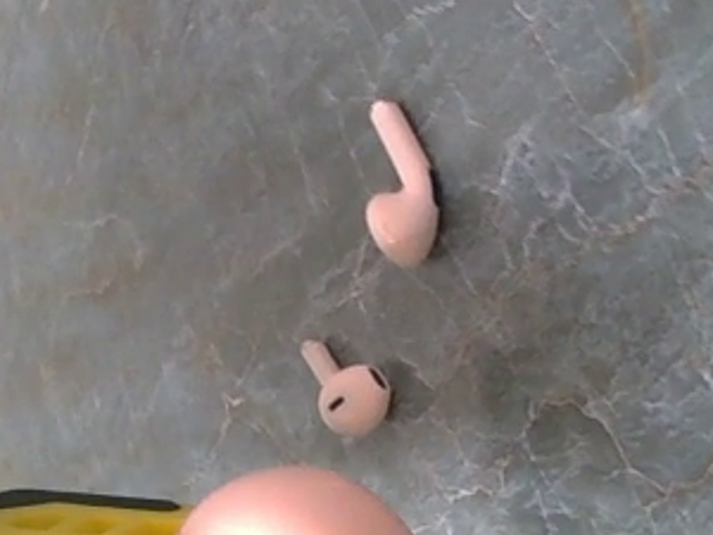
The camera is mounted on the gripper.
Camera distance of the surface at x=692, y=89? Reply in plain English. The surface at x=692, y=89 sits about 13.2 cm away.
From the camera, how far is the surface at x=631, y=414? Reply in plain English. 15.0 cm or so.
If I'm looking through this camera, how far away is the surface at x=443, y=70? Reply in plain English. 17.9 cm, roughly.
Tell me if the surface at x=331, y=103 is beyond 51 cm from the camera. no
